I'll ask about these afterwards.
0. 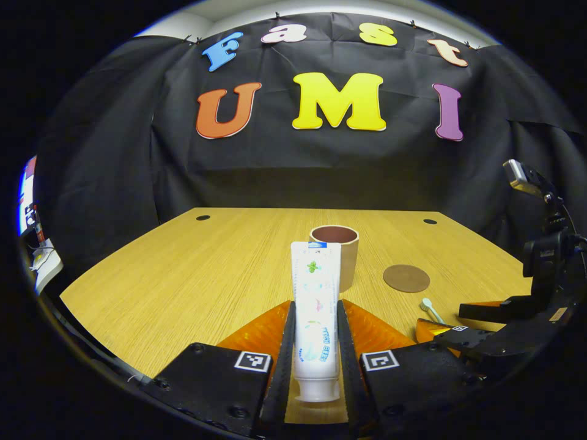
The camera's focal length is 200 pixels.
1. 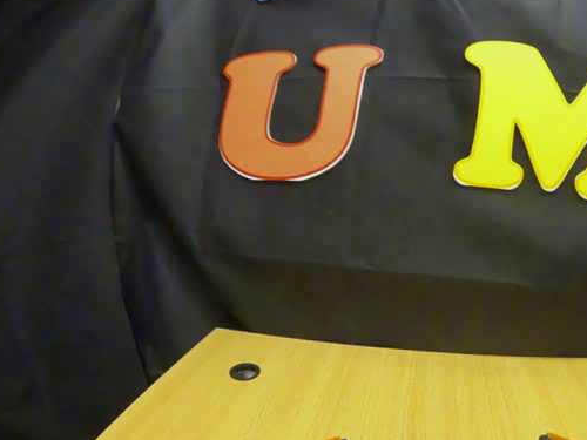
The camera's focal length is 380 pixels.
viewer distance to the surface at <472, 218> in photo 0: 0.55 m
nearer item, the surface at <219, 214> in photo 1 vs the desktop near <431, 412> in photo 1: the desktop near <431, 412> in photo 1
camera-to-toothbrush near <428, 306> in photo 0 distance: 0.19 m
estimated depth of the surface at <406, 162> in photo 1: 0.62 m
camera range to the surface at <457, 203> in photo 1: 0.59 m
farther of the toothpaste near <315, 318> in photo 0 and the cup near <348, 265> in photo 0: the cup
